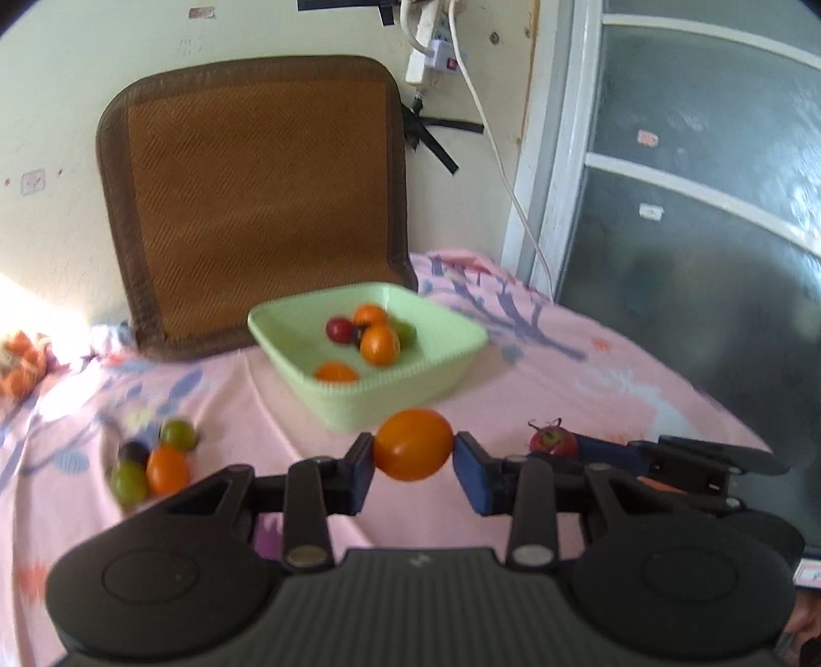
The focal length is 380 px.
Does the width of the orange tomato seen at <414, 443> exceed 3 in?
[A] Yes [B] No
[B]
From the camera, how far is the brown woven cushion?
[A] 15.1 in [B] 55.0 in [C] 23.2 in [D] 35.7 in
[A]
